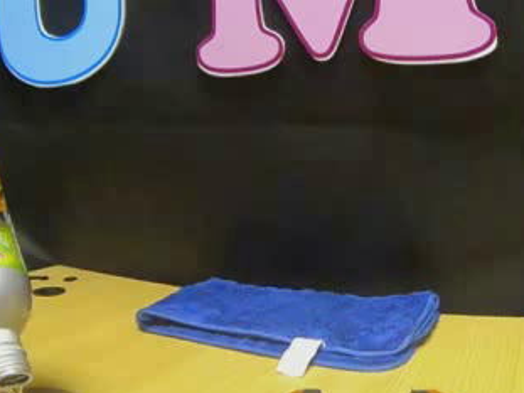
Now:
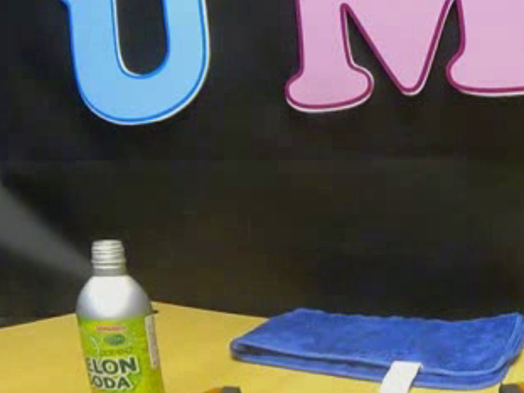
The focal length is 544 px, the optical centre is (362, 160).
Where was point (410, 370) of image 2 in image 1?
[310, 347]
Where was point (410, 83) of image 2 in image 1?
[321, 48]
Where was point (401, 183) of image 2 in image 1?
[310, 152]
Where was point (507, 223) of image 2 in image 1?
[418, 197]
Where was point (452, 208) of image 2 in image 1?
[361, 180]
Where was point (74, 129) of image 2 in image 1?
out of view
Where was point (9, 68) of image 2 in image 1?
out of view
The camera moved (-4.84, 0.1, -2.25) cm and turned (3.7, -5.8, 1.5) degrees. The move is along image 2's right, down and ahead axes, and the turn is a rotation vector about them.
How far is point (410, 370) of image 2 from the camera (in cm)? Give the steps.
Match in image 1: (310, 347)
Lens distortion: too large to triangulate
Estimated depth ≈ 58.0 cm
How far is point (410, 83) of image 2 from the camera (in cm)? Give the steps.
Match in image 1: (321, 48)
Lens distortion: too large to triangulate
Estimated depth ≈ 69.4 cm
